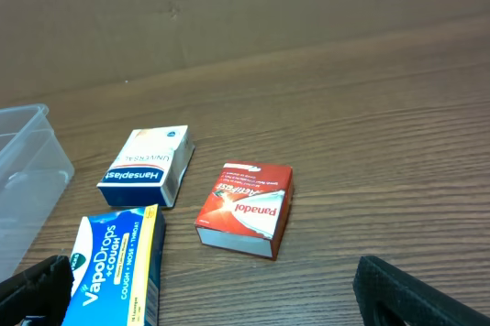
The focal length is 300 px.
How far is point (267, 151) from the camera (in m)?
0.364
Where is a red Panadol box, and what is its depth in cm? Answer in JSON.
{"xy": [246, 208], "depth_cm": 26.4}
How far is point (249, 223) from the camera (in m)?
0.251
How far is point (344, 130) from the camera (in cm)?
36.4
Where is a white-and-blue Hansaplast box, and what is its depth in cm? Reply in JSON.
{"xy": [148, 167], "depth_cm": 32.4}
